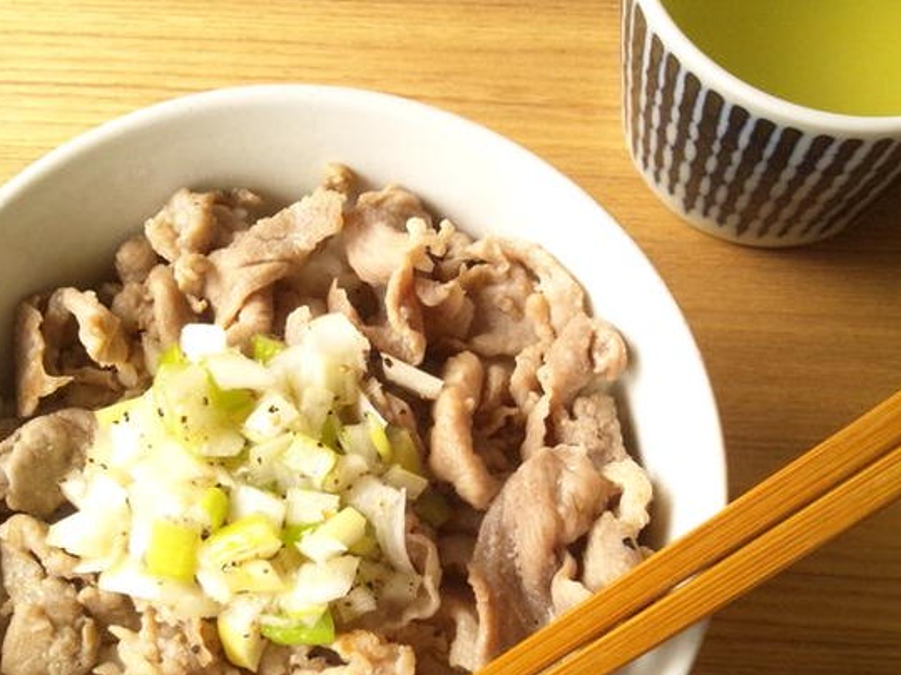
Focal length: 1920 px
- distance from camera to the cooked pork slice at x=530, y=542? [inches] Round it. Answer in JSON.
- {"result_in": 13}
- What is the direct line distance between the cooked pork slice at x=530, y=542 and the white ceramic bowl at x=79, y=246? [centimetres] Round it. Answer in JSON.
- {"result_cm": 10}
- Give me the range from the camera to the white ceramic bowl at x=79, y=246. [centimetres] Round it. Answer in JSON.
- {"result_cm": 35}
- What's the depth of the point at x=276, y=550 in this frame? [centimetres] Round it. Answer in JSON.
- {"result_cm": 32}
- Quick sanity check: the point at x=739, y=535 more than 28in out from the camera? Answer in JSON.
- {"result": false}
